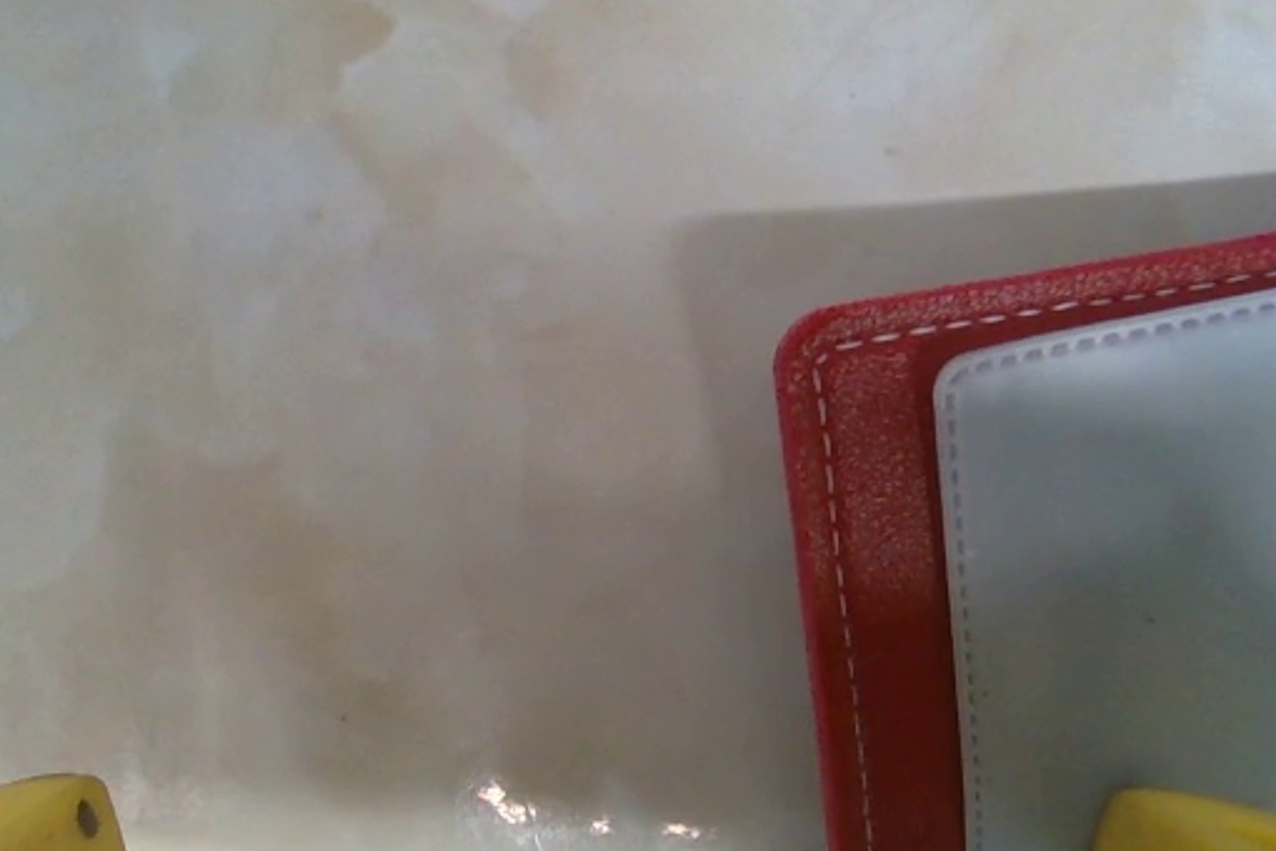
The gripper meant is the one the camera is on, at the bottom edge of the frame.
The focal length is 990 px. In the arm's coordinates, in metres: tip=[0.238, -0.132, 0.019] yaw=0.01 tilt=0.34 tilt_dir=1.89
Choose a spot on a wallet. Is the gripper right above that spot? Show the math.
Wallet: pixel (1102, 501)
Going straight down, the gripper lands at: (618, 782)
Offset right in the picture ≈ 0.043 m
Offset up in the picture ≈ 0.033 m
Picture right, in the arm's axes = (cos(yaw), sin(yaw)) = (cos(0.01), sin(0.01)) = (1.000, 0.010)
Picture up, in the arm's axes = (-sin(yaw), cos(yaw)) = (-0.010, 1.000)
Move = offset right × picture right + offset up × picture up = 0.043 × (1.000, 0.010) + 0.033 × (-0.010, 1.000) = (0.043, 0.033) m
New position = tip + move = (0.238, -0.132) + (0.043, 0.033) = (0.281, -0.099) m
Length of the move = √(0.043² + 0.033²) = 0.054 m
Lined up (within 0.02 m)? 0.054 ≥ 0.02, so no
